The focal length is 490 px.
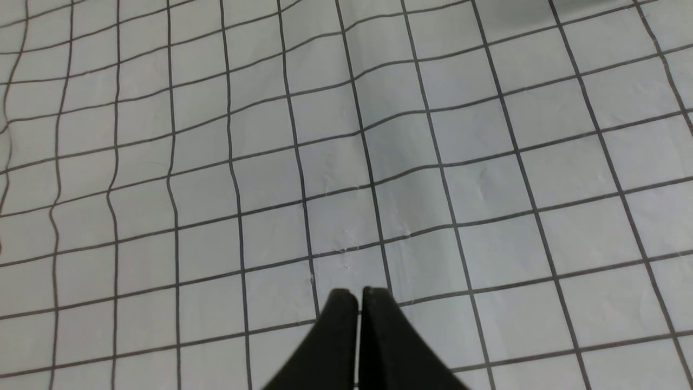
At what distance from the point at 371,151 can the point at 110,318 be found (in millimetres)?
209

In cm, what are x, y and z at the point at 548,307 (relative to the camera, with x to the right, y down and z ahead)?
(10.9, 5.8, 26.9)

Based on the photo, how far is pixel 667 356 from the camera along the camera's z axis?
0.814 feet

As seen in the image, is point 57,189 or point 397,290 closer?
point 397,290

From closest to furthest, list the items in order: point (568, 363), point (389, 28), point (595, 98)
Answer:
point (568, 363) < point (595, 98) < point (389, 28)

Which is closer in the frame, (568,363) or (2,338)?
(568,363)

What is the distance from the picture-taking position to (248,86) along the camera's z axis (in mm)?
363

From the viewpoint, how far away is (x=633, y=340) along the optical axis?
0.833 feet

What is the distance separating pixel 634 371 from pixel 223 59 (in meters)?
0.337

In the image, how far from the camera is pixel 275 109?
1.148 ft

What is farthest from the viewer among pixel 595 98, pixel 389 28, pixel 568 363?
pixel 389 28

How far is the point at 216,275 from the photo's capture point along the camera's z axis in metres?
0.324

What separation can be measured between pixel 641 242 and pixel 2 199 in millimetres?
447

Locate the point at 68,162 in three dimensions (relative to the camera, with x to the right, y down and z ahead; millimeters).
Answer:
(-217, -30, 381)

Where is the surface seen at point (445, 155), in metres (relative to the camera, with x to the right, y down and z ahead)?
(0.061, -0.029, 0.307)

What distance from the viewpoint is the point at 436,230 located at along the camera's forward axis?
29.4 centimetres

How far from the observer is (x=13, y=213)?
37.8 cm

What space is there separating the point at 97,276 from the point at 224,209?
103mm

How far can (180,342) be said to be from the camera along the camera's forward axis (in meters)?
0.316

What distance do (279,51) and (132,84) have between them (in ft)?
0.411

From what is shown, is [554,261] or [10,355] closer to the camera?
[554,261]

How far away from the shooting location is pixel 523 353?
265mm

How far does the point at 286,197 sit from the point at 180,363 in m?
0.125
